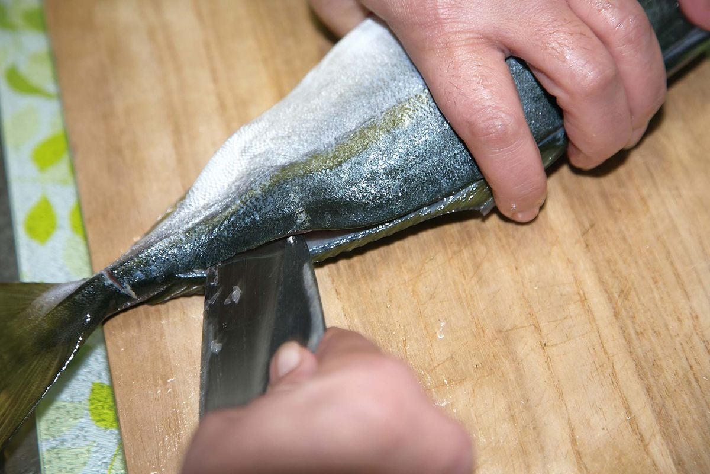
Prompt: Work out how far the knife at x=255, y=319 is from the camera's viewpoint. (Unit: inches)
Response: 13.1 inches

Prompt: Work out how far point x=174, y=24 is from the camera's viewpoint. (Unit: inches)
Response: 16.9 inches

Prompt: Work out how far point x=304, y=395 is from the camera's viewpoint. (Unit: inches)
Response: 10.7 inches

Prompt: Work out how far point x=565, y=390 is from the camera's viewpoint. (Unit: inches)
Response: 14.2 inches

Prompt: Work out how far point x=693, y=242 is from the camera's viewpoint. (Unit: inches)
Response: 15.1 inches

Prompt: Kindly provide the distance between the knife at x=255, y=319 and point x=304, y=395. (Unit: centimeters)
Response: 6.8 centimeters

